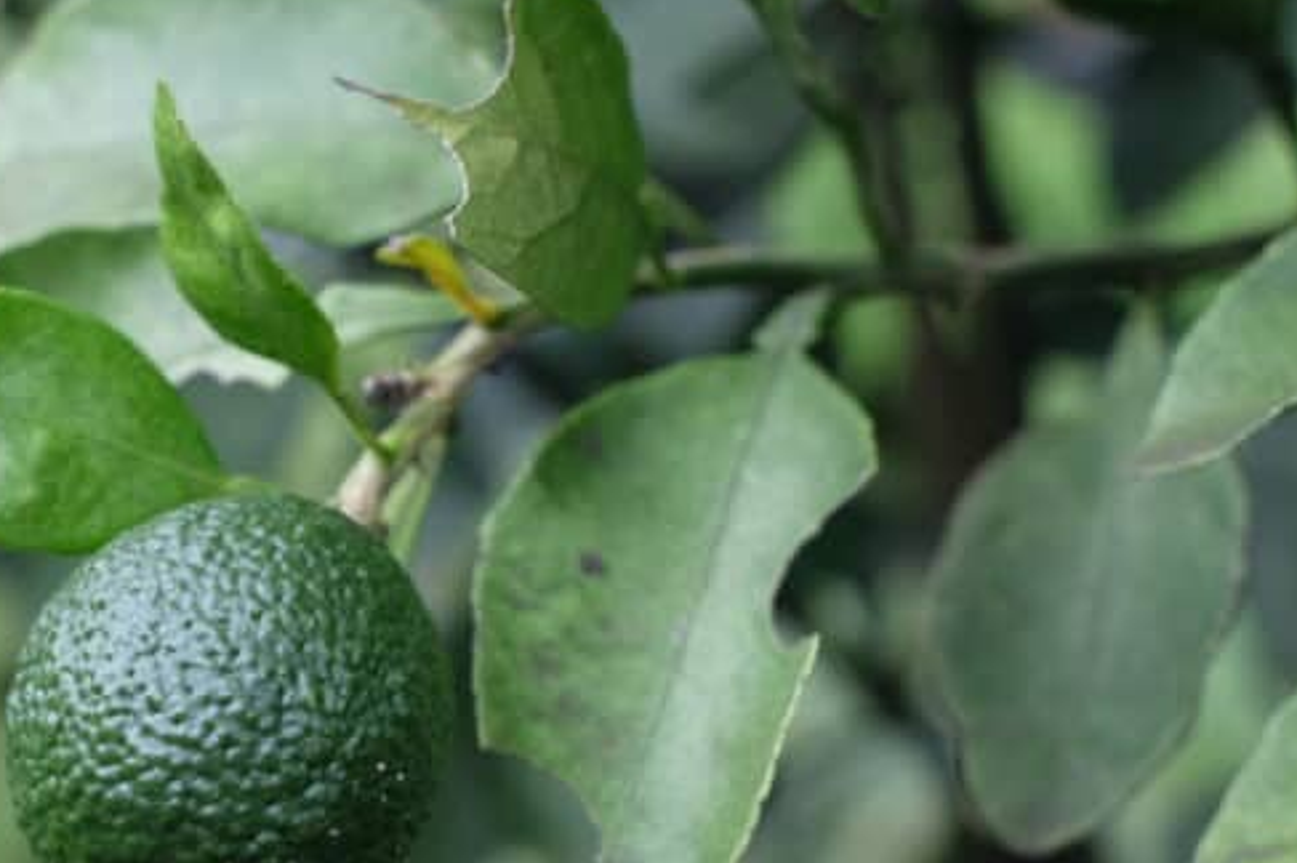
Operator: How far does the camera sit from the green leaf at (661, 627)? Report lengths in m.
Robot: 0.370 m.
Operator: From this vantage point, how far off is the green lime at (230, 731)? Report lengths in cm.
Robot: 36.8 cm.
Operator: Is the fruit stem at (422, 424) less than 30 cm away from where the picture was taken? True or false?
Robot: False.
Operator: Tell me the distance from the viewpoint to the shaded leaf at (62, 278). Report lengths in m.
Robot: 0.401 m.
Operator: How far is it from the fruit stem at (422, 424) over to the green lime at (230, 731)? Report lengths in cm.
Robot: 4.2 cm.
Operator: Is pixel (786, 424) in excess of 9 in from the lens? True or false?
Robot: True.
